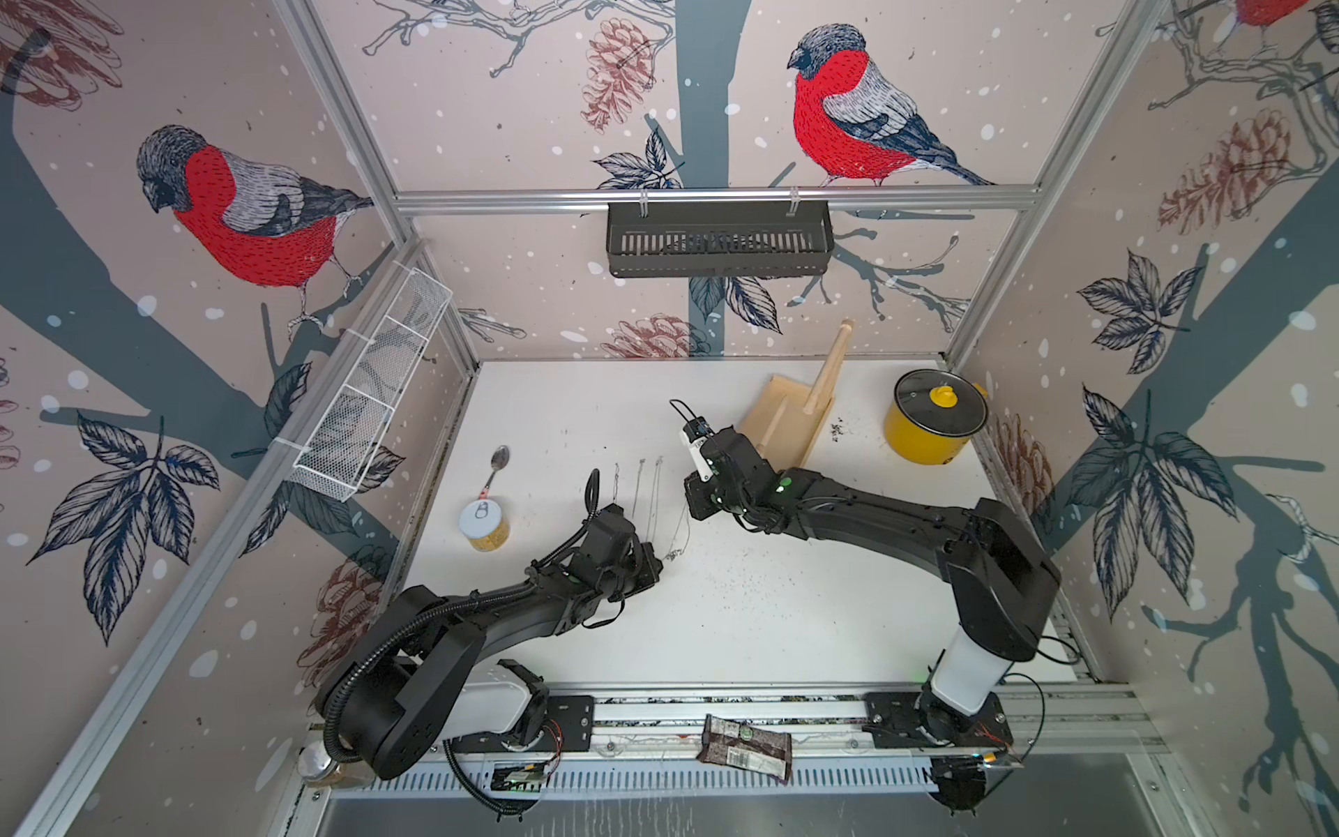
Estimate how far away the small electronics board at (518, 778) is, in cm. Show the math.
Endpoints: (490, 781), (547, 775)
True size ≈ 8.5 cm
Size in pixels = √((547 - 490)² + (781 - 775)²) = 57 px
Focal length ≈ 510 px
Depth = focal length × true size / size in pixels = 510 × 8.5 / 57 = 76.1 cm
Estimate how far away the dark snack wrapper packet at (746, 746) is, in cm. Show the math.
Endpoints: (701, 734), (792, 759)
True size ≈ 13.2 cm
Size in pixels = √((792 - 701)² + (759 - 734)²) = 94 px
Depth = focal length × true size / size in pixels = 510 × 13.2 / 94 = 71.6 cm
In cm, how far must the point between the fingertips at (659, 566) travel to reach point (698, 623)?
11.7
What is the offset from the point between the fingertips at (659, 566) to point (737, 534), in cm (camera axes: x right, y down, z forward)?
14.3, -4.3, 4.6
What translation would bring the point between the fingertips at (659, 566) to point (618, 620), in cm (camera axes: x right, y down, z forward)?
-5.4, 3.5, -14.3
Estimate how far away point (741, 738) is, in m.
0.720
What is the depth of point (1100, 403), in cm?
79.5
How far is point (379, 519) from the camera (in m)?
0.931
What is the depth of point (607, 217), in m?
0.907
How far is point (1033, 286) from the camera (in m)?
0.982
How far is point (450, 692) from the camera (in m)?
0.439
